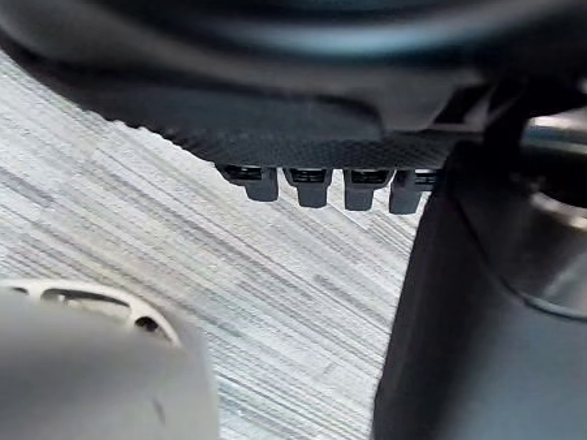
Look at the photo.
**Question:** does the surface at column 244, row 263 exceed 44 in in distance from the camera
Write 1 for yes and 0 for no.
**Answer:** 0

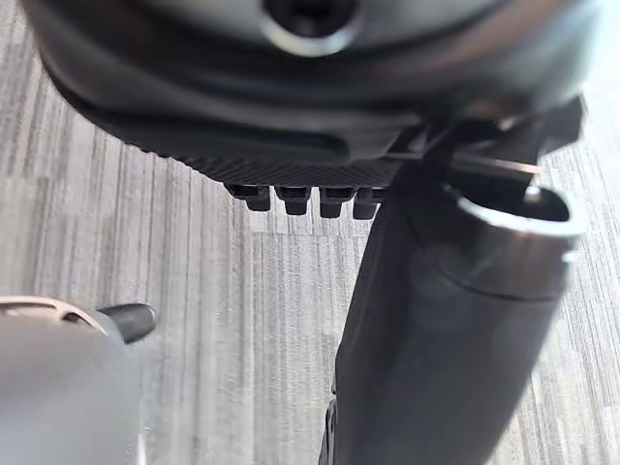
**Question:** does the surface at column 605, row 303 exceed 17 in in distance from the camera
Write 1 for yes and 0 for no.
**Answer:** 1

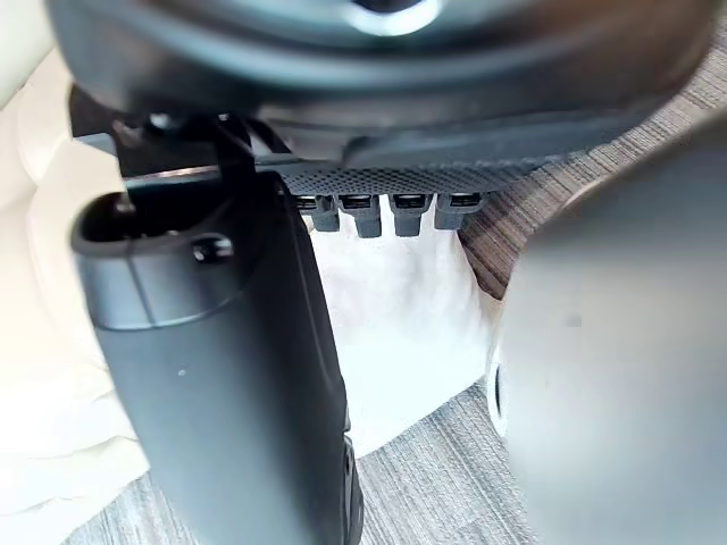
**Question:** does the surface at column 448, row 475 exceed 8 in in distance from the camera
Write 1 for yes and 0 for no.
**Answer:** 1

